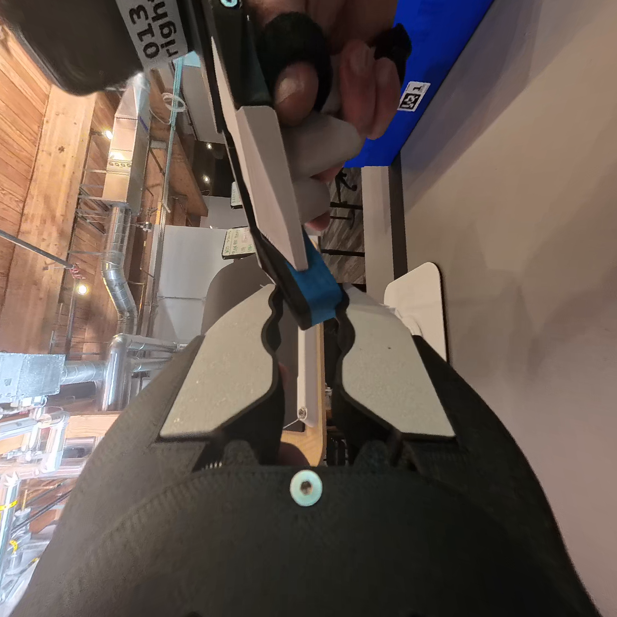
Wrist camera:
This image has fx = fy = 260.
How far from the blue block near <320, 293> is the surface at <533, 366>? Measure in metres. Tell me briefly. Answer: Best guess: 0.22 m.
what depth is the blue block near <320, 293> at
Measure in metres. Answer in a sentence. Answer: The camera is 0.11 m from the blue block near <320, 293>.
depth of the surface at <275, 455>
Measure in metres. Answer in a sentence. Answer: Its depth is about 0.12 m.
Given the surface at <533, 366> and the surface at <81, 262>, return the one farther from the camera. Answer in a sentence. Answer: I think the surface at <81, 262>.
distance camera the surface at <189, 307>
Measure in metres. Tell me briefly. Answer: Depth: 4.48 m.
